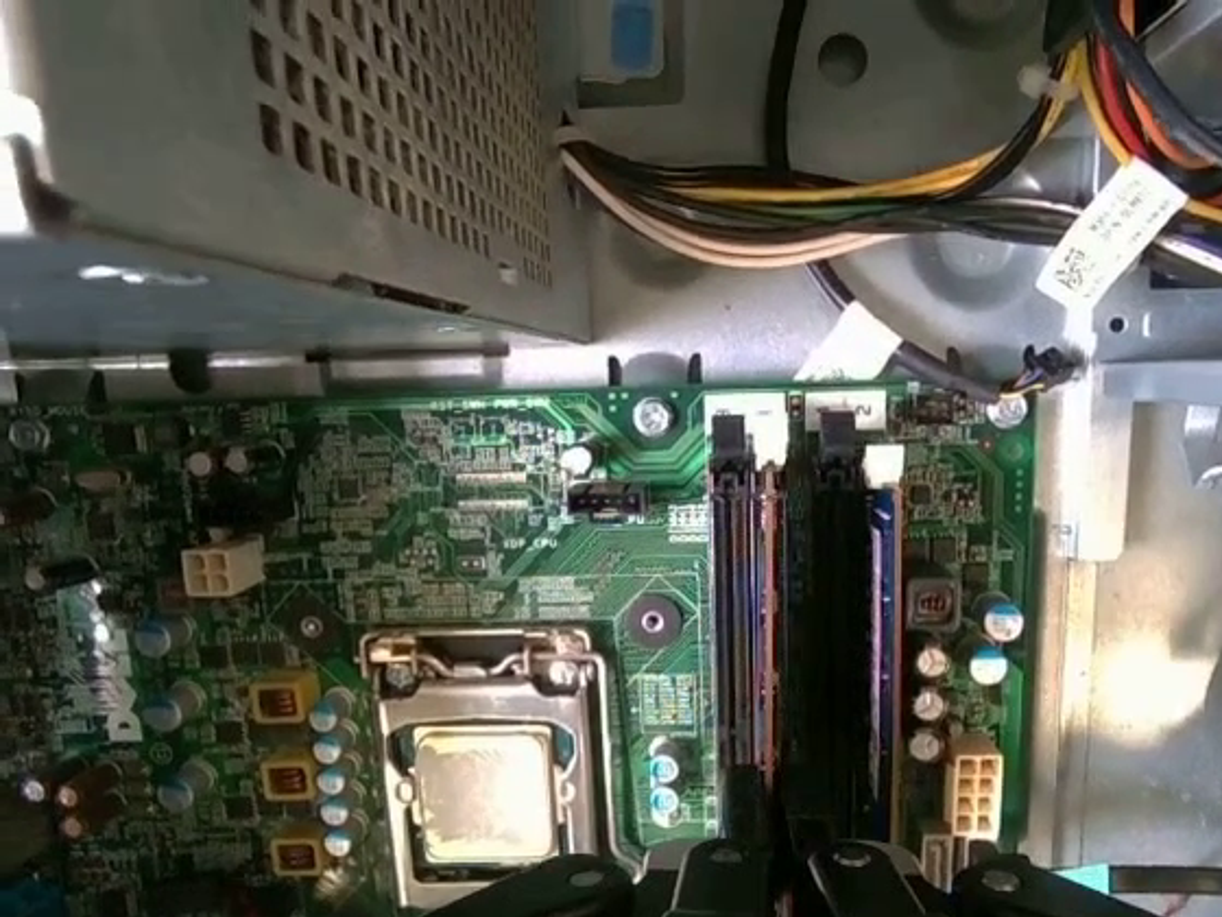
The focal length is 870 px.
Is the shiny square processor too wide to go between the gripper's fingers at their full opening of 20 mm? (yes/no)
Yes.
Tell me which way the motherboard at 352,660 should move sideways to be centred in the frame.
Right.
